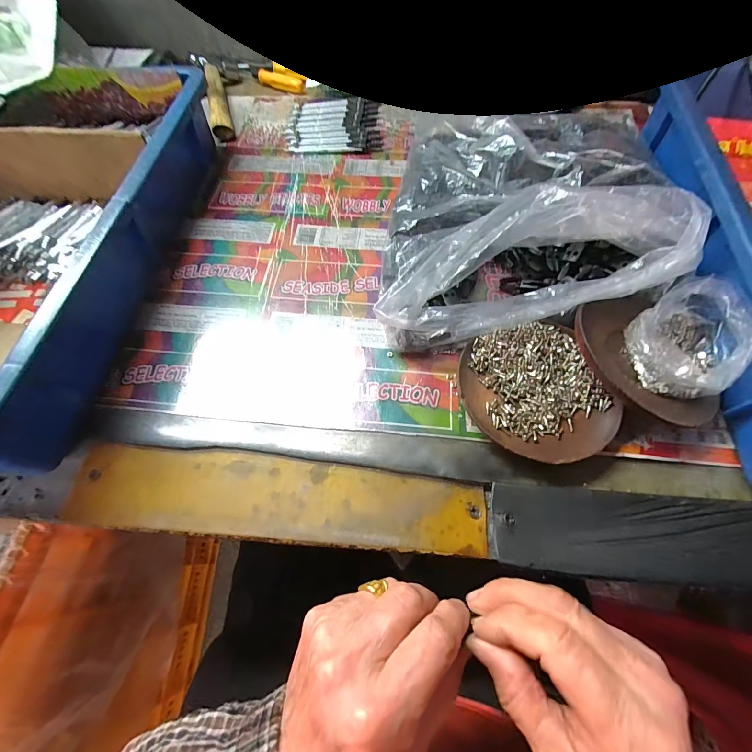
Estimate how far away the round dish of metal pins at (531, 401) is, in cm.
26.0
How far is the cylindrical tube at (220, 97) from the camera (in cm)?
44.9
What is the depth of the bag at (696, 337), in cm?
25.8
